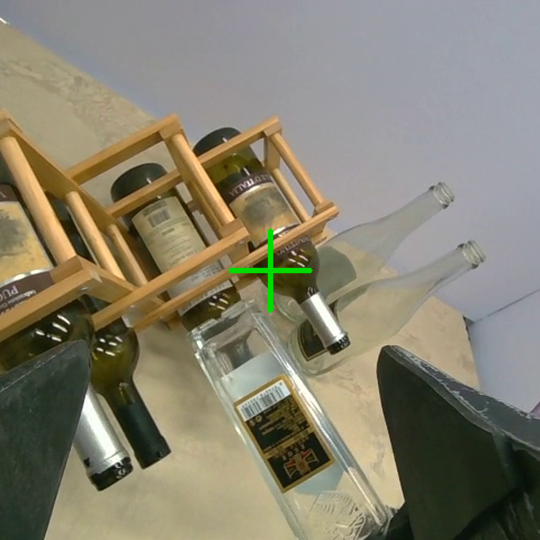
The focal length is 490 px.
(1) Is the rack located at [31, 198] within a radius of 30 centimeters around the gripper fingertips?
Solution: yes
